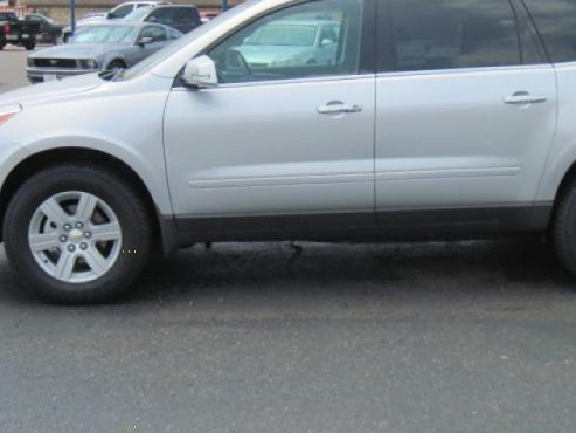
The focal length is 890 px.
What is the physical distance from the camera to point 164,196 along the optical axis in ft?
17.0

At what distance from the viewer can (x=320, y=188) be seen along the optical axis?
16.8 feet

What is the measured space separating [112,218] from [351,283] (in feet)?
5.03

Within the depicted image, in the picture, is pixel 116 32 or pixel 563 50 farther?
pixel 116 32

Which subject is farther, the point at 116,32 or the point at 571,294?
the point at 116,32

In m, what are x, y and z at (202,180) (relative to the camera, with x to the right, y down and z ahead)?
(-0.48, -0.20, 5.13)

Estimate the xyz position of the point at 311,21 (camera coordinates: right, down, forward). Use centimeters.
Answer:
(14, -116, 530)

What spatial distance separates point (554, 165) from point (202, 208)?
206 centimetres

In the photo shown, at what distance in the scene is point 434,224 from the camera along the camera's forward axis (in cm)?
521

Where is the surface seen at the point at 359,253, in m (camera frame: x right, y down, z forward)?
(0.51, 0.26, 6.38)

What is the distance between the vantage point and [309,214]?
5.18 meters

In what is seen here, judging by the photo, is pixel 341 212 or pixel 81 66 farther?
pixel 81 66

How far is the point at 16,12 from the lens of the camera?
5414 centimetres

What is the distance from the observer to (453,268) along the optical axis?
594 centimetres

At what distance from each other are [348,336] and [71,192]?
70.8 inches

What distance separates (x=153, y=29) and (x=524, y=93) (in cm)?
1485

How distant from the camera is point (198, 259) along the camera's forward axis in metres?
6.32

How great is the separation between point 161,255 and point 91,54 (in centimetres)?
1225

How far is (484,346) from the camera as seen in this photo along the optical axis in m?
4.50

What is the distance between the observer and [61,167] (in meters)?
5.21

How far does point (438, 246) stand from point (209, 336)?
2361 millimetres
